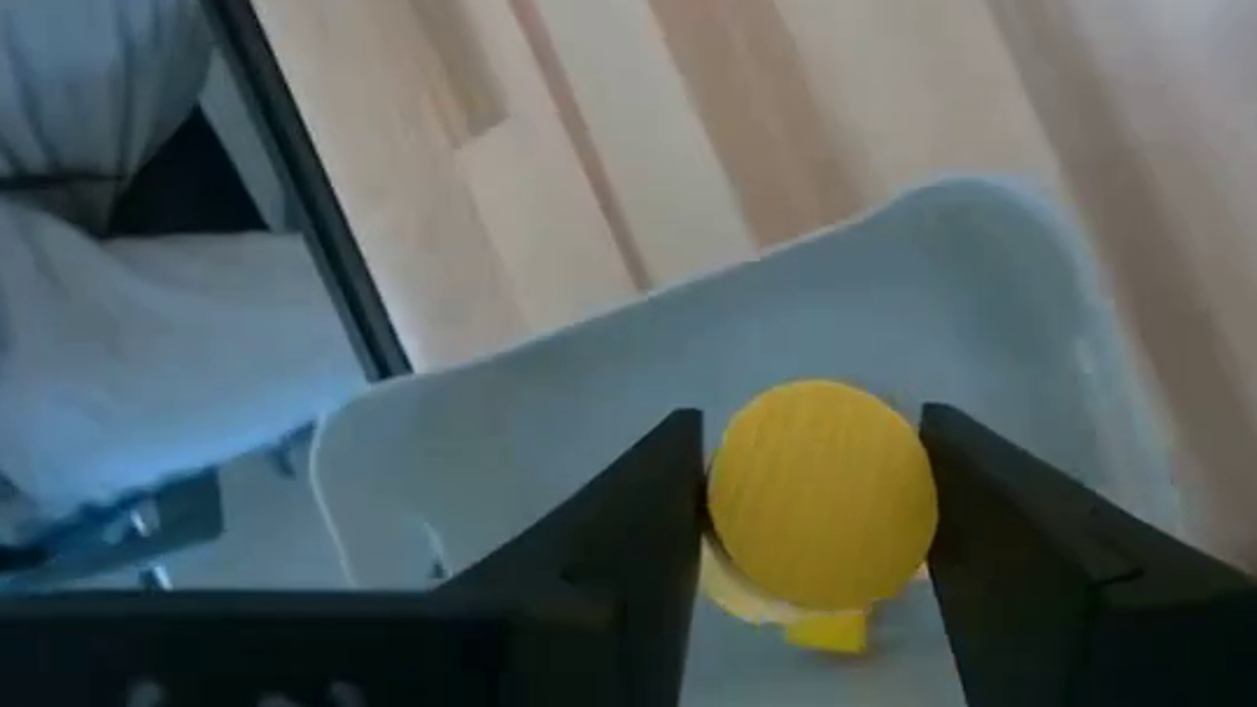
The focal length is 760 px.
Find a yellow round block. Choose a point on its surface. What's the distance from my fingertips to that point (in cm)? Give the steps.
Where the fingertips would meet: at (806, 445), depth ~ 10.9 cm
Yellow round block: at (822, 488), depth ~ 9.0 cm
Ahead = object depth - fingertip depth = 9.0 - 10.9 = -1.9 cm
Right of the fingertips ~ 0.0 cm
Down from the fingertips ~ 0.2 cm
Total distance = sqrt(ahead**2 + right**2 + down**2) = sqrt((-1.9)**2 + 0.0**2 + 0.2**2) = 1.9 cm
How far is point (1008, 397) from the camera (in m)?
0.23
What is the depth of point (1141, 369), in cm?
21.7
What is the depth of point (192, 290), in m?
0.62
